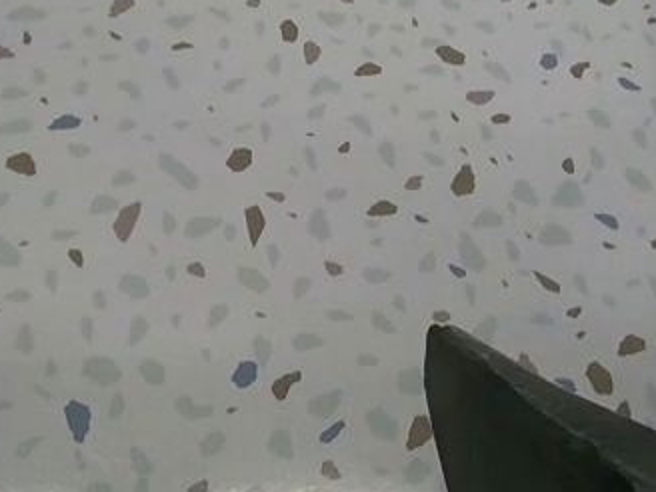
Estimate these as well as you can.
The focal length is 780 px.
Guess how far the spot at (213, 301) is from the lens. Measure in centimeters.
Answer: 42.9
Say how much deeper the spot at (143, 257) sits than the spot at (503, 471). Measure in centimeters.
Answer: 32.2
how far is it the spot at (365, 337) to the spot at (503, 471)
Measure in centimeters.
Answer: 32.6
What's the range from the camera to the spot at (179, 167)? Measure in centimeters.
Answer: 46.4
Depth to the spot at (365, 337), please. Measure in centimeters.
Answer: 43.7
